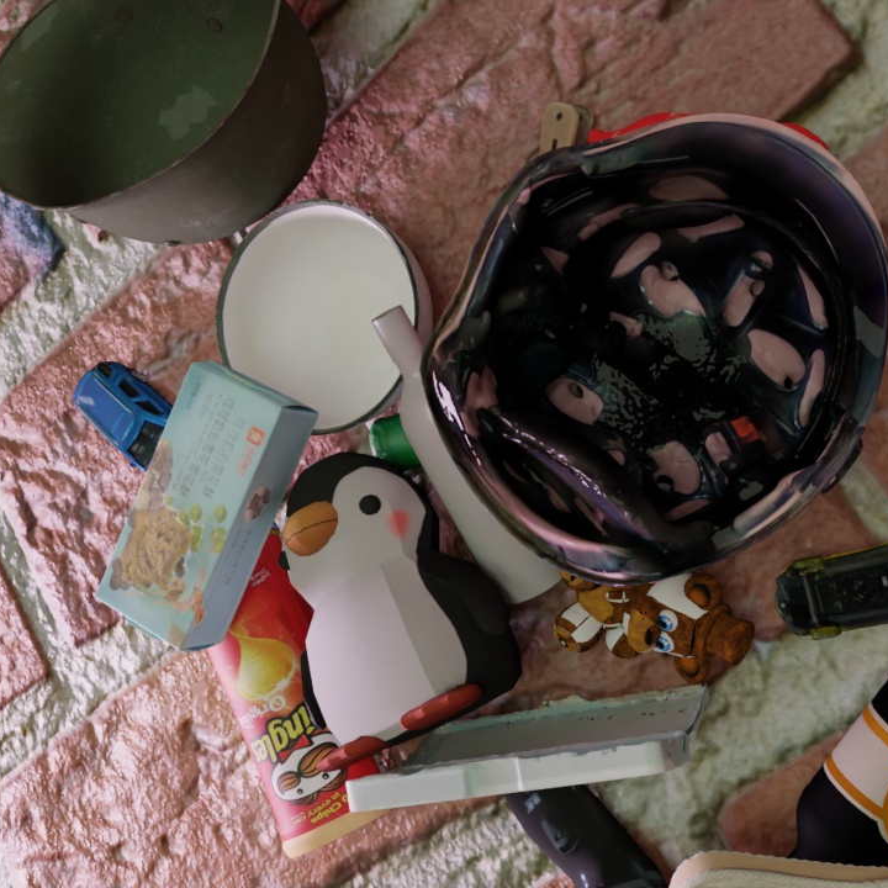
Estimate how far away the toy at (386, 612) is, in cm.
72.5
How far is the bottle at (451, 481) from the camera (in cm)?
70.2
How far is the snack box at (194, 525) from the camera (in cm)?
72.9
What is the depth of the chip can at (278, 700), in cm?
78.2
